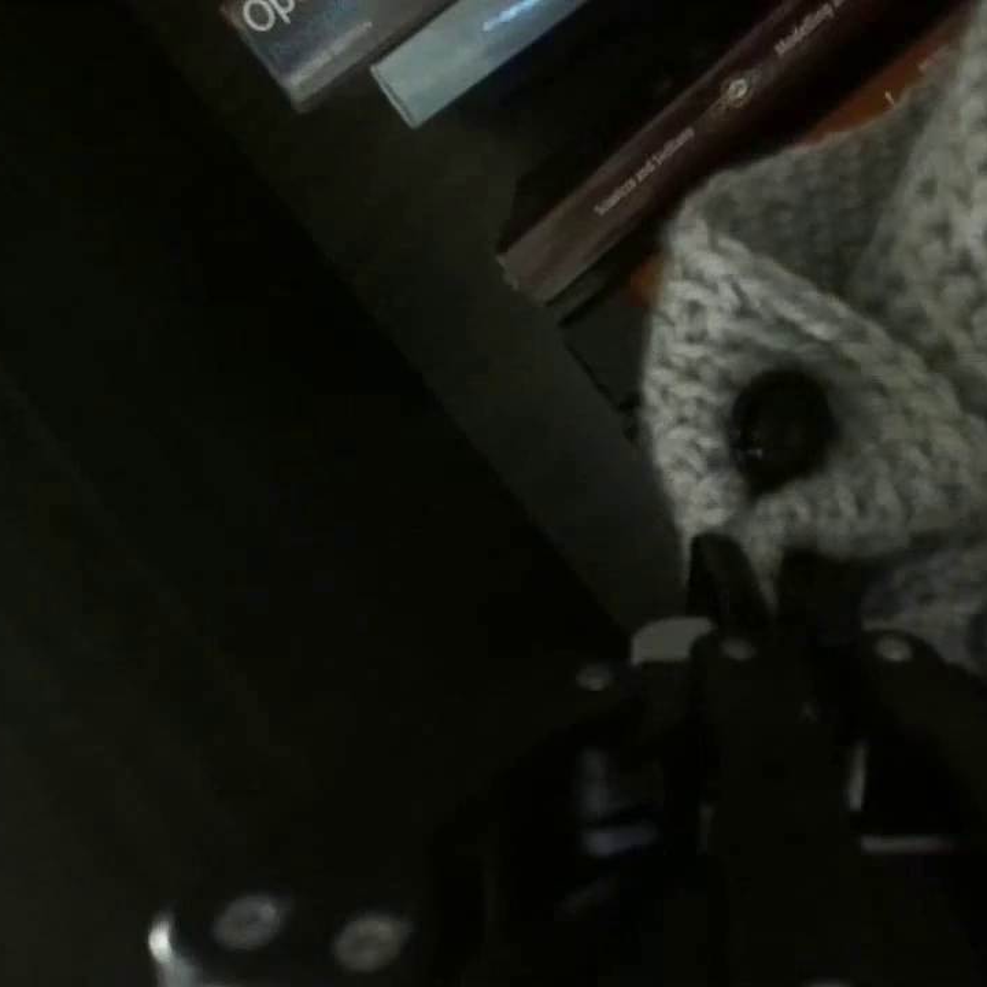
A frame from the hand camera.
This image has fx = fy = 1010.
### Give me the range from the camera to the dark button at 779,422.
Estimated at 14.8 centimeters.

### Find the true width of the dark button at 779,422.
Just about 1.6 centimeters.

